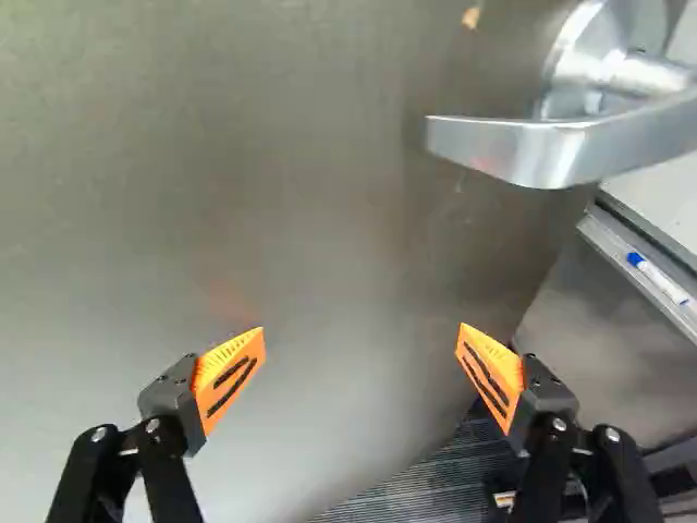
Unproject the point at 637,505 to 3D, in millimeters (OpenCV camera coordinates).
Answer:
(87, 72, 75)

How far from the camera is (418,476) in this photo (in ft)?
2.67

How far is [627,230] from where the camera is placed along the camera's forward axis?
0.51 metres

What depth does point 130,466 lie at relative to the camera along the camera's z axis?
105mm

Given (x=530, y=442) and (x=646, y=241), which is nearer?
(x=530, y=442)

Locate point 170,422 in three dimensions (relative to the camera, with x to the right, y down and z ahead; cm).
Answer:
(-7.7, 6.1, 10.5)

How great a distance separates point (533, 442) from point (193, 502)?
0.13 meters

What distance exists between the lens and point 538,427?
0.348 ft

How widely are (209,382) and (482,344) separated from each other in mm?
147

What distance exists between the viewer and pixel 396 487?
0.80m

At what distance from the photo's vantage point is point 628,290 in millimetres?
648

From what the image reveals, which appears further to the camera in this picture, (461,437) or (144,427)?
(461,437)

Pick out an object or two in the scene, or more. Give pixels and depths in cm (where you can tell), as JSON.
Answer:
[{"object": "dark mat", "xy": [426, 490], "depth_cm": 79.0}, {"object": "handle", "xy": [557, 147]}, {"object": "marker", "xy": [658, 279]}, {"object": "door panel", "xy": [272, 195]}]

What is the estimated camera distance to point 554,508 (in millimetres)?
77

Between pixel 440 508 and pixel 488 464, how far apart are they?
0.659 feet

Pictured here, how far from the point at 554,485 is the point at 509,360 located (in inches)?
2.40

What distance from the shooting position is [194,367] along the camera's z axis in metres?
0.13
